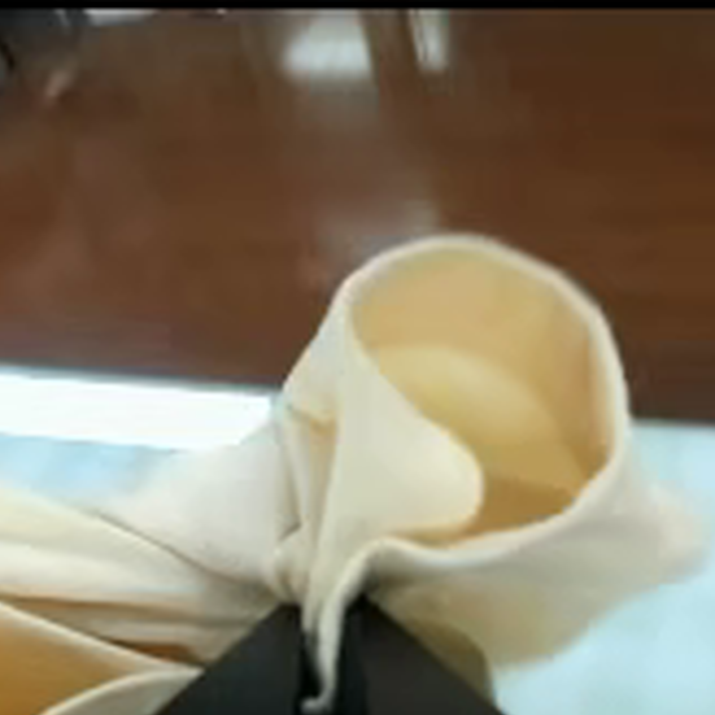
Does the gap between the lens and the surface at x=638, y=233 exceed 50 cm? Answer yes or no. Yes.
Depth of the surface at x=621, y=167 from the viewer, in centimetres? About 101.7 cm.
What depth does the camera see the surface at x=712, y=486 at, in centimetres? About 69.0 cm.
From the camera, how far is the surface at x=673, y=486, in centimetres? About 69.6 cm.
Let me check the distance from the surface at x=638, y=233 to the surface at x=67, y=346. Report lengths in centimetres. About 56.6 cm.
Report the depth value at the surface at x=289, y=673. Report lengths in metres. About 0.154 m.
